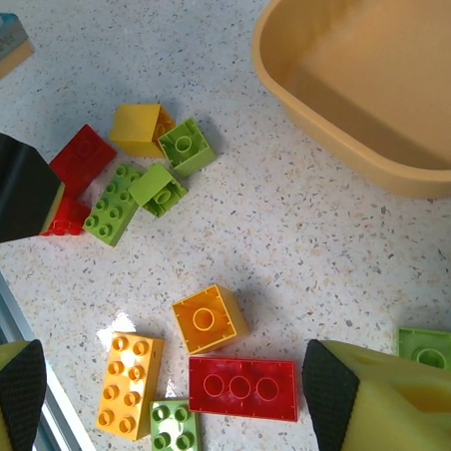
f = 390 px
If the image were flipped so that up becomes down, which side of the red lego seen at (251,388) would the yellow lego seen at (130,383) be on, left or right?
A. right
B. left
Answer:
B
Suppose the red lego seen at (251,388) is moved to where the yellow lego seen at (130,383) now sits. Which way does it go in the image, right or left?
A. left
B. right
Answer:
A
Sweeping your gaze up the frame from its lower edge, which would you notice first, the yellow lego seen at (130,383) or the green lego seen at (188,151)?
A. the yellow lego
B. the green lego
Answer:
A
Rejecting the object shown lower in the frame, which of the yellow lego seen at (130,383) or the green lego seen at (188,151) would be chosen?
A. the green lego
B. the yellow lego
Answer:
A
